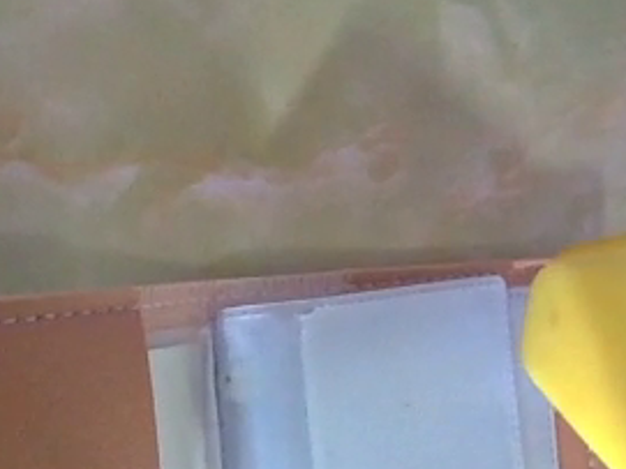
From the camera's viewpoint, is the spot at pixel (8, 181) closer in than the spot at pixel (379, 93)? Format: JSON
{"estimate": true}
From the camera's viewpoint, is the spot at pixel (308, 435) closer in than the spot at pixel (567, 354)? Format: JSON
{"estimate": false}
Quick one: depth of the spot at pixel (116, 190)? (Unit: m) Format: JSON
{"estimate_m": 0.134}
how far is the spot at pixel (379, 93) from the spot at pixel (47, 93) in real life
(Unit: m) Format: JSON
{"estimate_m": 0.061}
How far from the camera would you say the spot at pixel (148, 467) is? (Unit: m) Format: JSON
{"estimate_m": 0.126}
